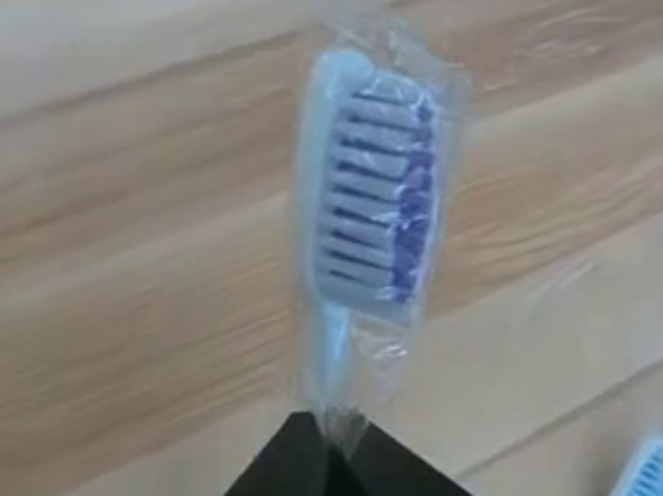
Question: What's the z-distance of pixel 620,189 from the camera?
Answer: 9.2 in.

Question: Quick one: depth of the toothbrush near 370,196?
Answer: 3.9 in.

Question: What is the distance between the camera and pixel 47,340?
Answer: 6.1 in.

